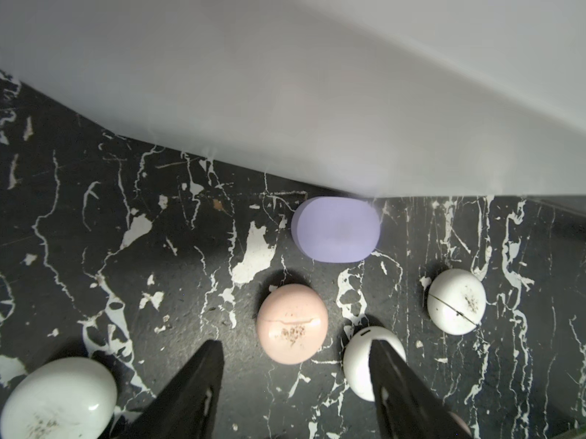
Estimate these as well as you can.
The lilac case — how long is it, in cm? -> 6.1 centimeters
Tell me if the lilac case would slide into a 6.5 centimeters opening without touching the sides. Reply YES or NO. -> YES
